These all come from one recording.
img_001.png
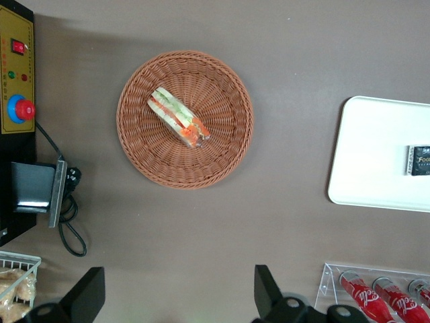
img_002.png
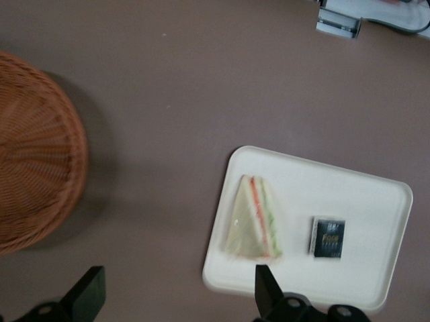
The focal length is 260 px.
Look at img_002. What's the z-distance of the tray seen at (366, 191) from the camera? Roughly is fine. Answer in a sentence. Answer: It's 50 centimeters away.
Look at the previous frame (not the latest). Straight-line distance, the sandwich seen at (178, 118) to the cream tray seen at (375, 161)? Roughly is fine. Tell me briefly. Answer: approx 50 centimeters
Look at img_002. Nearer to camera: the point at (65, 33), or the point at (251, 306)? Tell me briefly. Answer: The point at (65, 33), by the look of it.
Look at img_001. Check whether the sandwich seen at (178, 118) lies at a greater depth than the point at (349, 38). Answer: no
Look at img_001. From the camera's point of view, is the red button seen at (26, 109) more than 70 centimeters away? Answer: no
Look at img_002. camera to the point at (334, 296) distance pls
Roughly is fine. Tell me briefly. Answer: Estimated at 51 centimeters.
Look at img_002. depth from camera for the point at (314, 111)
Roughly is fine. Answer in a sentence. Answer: I'd say 48 centimeters.
